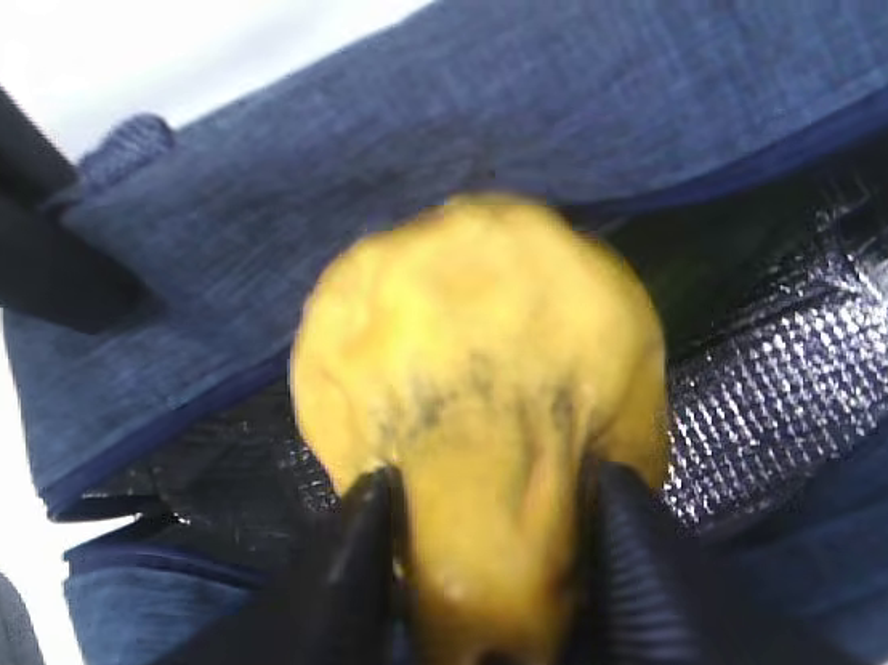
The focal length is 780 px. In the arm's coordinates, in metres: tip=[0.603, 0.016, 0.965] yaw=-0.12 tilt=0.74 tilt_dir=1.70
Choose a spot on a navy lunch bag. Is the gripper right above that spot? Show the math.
Navy lunch bag: at (545, 95)
Spot straight below the gripper: (491, 520)
Gap right in the picture ≈ 0.013 m
Gap up in the picture ≈ 0.059 m
Picture right, in the arm's axes = (cos(yaw), sin(yaw)) = (cos(-0.12), sin(-0.12)) = (0.993, -0.120)
Picture up, in the arm's axes = (-sin(yaw), cos(yaw)) = (0.120, 0.993)
Move = gap right * picture right + gap up * picture up = 0.013 * (0.993, -0.120) + 0.059 * (0.120, 0.993) = (0.020, 0.057) m
Goal = tip + move = (0.603, 0.016) + (0.020, 0.057) = (0.623, 0.073) m
Length of the move = sqrt(0.020^2 + 0.057^2) = 0.060 m
Lined up (within 0.02 m)? 0.060 >= 0.02, so no
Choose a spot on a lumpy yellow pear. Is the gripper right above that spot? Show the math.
Lumpy yellow pear: at (464, 351)
Spot straight below the gripper: (491, 520)
Gap right in the picture ≈ 0.002 m
Gap up in the picture ≈ 0.020 m
Picture right, in the arm's axes = (cos(yaw), sin(yaw)) = (cos(-0.12), sin(-0.12)) = (0.993, -0.120)
Picture up, in the arm's axes = (-sin(yaw), cos(yaw)) = (0.120, 0.993)
Move = gap right * picture right + gap up * picture up = 0.002 * (0.993, -0.120) + 0.020 * (0.120, 0.993) = (0.004, 0.020) m
Goal = tip + move = (0.603, 0.016) + (0.004, 0.020) = (0.607, 0.036) m
Length of the move = sqrt(0.004^2 + 0.020^2) = 0.02040 m
Lined up (within 0.02 m)? 0.02040 >= 0.02, so no
